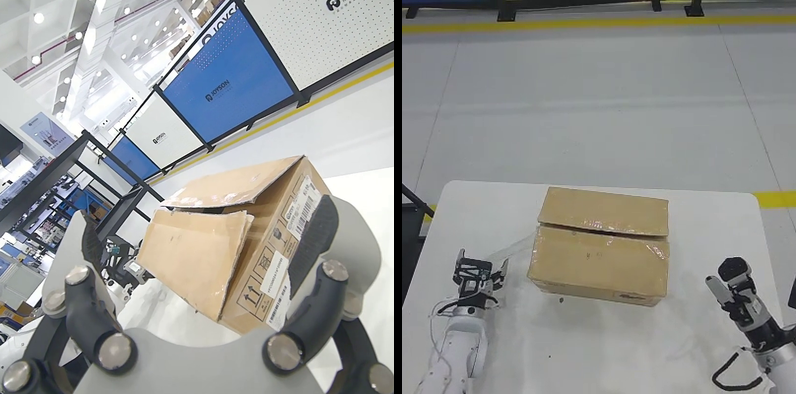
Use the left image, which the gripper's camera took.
* **measured depth of point 387,318:** 0.25 m
* **estimated depth of point 328,263:** 0.07 m
* **point 281,143 camera depth:** 1.99 m
* **farther target (point 274,258, point 210,38):** Point 210,38
* **Distance (point 274,258, point 210,38):** 2.46 m
* **point 243,290 distance from viewpoint:** 0.25 m
